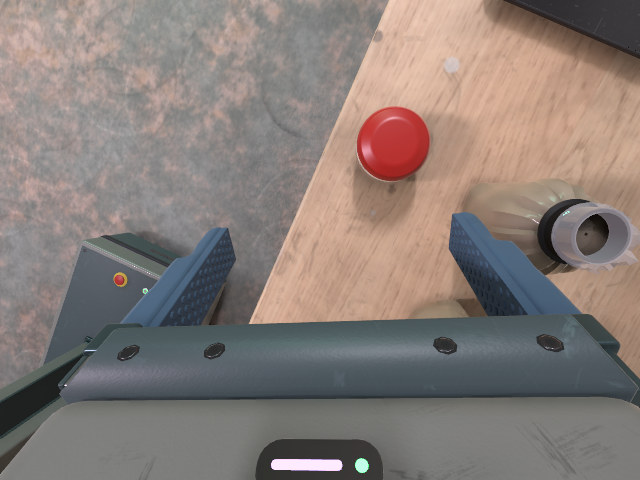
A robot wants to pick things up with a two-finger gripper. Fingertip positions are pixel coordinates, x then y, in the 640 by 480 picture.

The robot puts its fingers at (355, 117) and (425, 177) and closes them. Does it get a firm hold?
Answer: Yes

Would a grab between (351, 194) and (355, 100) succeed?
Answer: No

